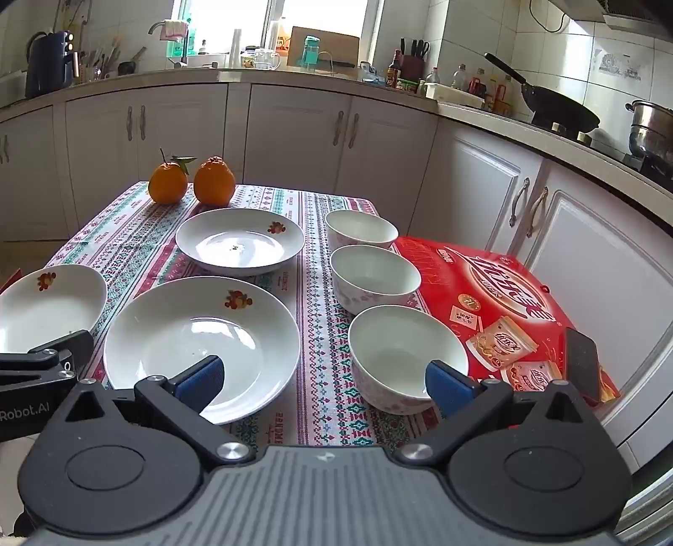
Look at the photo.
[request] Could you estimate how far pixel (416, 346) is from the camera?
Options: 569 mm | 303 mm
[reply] 303 mm
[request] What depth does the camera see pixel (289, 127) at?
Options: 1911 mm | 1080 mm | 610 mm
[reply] 1080 mm
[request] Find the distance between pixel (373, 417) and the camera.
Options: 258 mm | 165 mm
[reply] 258 mm
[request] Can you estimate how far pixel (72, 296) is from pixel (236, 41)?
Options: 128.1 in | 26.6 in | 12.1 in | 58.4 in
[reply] 58.4 in
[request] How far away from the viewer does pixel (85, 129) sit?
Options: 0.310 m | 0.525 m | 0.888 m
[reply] 0.888 m
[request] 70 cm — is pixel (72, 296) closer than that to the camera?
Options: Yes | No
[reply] Yes
